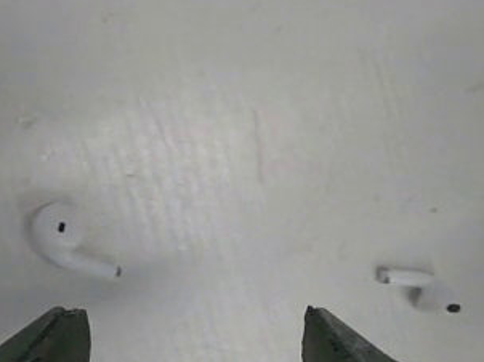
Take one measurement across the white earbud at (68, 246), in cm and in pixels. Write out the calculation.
Physical size ≈ 2.7 cm
Opposite edges: (40, 208), (91, 276)
Size in the image = √((91 − 40)² + (276 − 208)²) = 85 px
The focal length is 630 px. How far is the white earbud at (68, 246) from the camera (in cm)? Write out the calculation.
Depth = focal length × physical size / size in the image = 630 × 2.7 / 85 = 20.0 cm
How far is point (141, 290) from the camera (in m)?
0.212
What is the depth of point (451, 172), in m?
0.244
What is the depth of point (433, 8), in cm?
23.3
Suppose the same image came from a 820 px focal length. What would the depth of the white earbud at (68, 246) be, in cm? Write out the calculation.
Depth = focal length × physical size / size in the image = 820 × 2.7 / 85 = 26.0 cm
